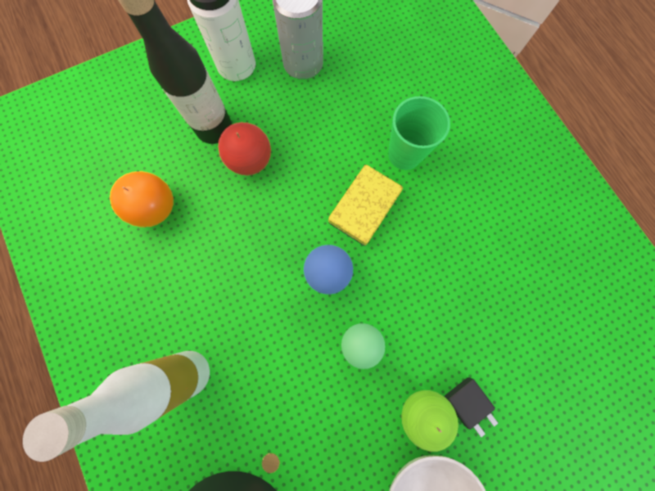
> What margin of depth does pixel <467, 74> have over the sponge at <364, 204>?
7.4 centimetres
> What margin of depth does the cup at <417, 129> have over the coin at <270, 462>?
6.5 centimetres
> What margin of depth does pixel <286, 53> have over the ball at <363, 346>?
9.2 centimetres
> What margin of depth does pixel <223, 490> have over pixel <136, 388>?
7.9 centimetres
